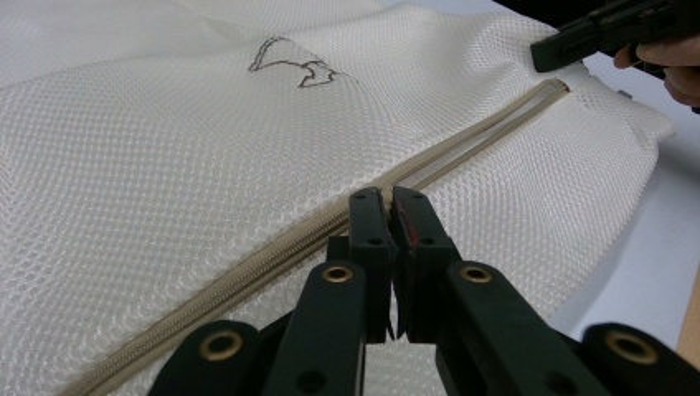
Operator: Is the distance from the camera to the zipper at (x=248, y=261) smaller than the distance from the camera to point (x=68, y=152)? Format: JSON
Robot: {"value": true}
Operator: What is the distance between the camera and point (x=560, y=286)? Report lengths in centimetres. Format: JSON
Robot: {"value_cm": 17.9}
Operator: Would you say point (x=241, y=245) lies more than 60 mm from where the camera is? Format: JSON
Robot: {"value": true}
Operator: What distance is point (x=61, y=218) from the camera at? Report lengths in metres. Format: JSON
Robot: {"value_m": 0.161}
